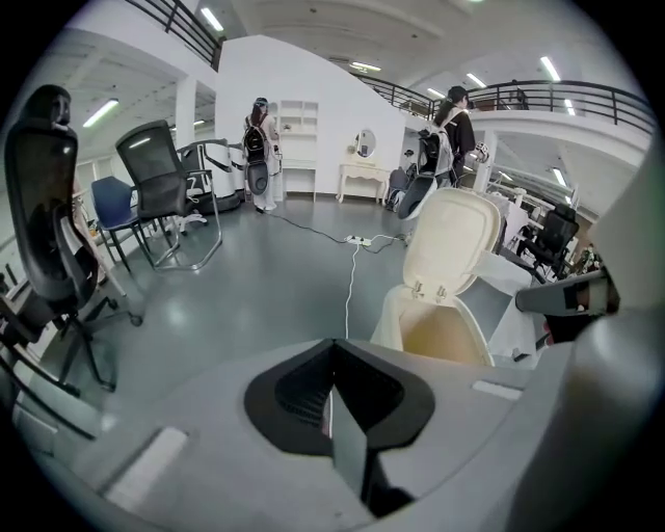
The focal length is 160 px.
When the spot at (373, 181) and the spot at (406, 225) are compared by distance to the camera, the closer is the spot at (406, 225).
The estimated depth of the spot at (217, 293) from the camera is 0.78 m.
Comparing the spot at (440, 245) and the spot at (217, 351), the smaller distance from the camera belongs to the spot at (440, 245).
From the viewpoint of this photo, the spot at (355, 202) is 3.23 m away.
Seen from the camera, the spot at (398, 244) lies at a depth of 1.55 m.
